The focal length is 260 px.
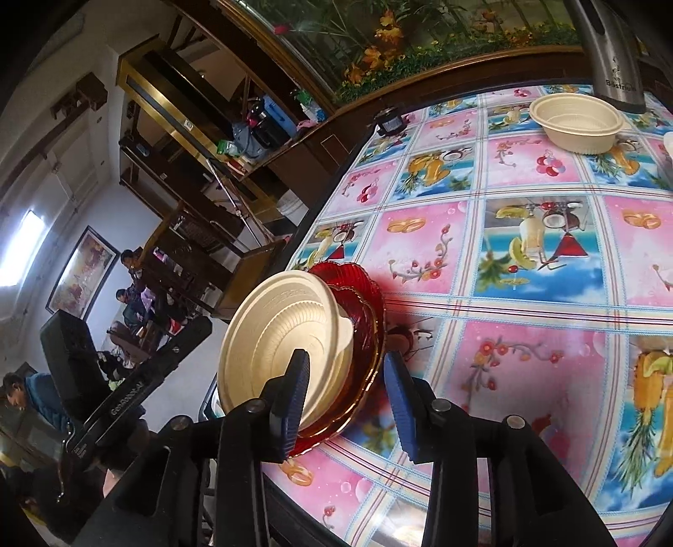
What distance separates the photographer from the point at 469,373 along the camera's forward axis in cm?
17.2

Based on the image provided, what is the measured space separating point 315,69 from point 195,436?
5.439 ft

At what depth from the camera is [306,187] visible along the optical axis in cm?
170.2

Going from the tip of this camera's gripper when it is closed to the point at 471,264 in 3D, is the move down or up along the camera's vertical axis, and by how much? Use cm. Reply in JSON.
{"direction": "up", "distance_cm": 6.0}

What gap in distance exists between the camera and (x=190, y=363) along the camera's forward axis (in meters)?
2.296

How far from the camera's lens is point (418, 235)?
287 mm

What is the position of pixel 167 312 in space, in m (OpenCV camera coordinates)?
(-2.122, 0.269, 2.599)

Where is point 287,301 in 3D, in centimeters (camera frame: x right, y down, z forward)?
(-5.4, 1.2, 24.6)

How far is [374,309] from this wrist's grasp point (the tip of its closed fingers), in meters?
0.094

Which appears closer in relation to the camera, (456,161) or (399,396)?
(399,396)

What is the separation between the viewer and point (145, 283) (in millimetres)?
2439

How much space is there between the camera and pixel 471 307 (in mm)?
201

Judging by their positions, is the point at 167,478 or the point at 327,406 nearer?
the point at 167,478

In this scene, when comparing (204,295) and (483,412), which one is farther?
(204,295)

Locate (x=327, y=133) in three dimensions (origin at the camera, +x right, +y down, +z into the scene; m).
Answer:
(-0.093, -0.933, 1.342)

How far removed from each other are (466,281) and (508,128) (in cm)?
30.6

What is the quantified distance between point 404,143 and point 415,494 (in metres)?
0.546

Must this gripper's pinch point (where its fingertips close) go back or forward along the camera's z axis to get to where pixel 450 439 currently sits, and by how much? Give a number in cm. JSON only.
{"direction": "back", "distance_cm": 7.0}

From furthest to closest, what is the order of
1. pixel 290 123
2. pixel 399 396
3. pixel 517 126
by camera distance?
pixel 290 123
pixel 517 126
pixel 399 396

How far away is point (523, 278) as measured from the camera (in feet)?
0.598

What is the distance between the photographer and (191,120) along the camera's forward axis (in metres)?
1.492

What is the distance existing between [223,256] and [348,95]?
307.1 centimetres

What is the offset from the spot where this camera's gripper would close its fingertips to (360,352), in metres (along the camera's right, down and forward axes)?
(0.013, 0.015, 0.080)

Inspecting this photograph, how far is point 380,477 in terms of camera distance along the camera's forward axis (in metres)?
0.159

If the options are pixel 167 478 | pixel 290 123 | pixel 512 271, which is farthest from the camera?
pixel 290 123

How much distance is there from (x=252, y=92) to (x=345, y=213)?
1860 mm

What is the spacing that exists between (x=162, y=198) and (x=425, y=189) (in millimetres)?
4894
